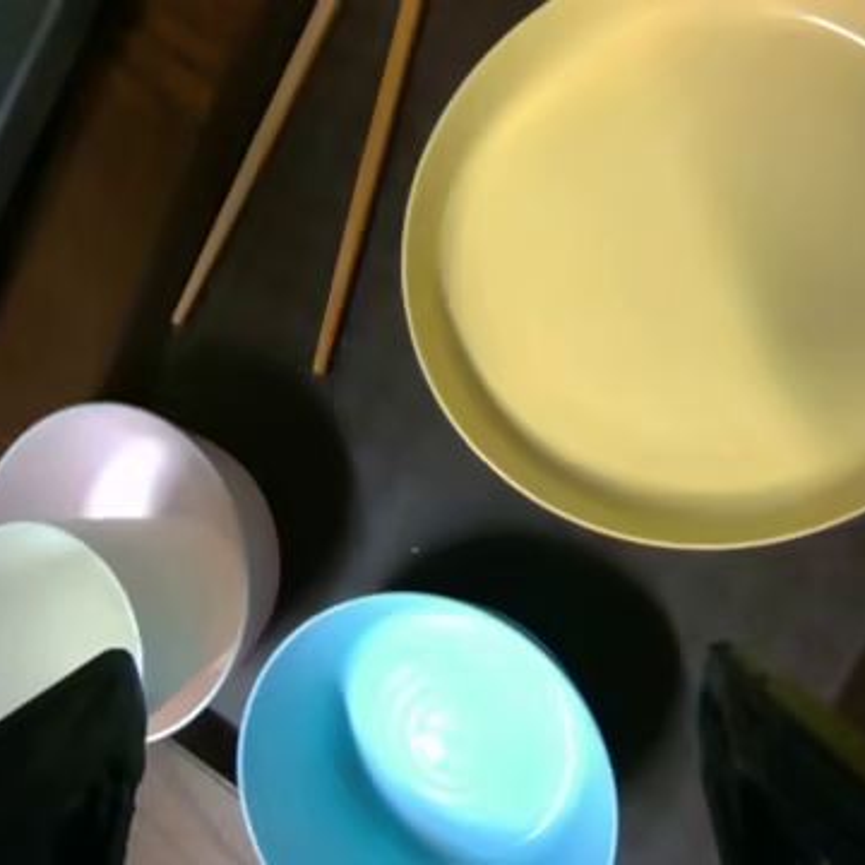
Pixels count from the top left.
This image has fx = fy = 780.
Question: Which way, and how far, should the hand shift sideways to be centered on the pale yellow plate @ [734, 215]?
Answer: Right: 10.4 centimetres.

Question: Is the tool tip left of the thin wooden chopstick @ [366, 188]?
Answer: No.

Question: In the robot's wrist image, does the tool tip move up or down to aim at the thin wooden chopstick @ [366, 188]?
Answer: Up.

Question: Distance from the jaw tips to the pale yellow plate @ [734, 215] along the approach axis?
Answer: 18.3 centimetres.

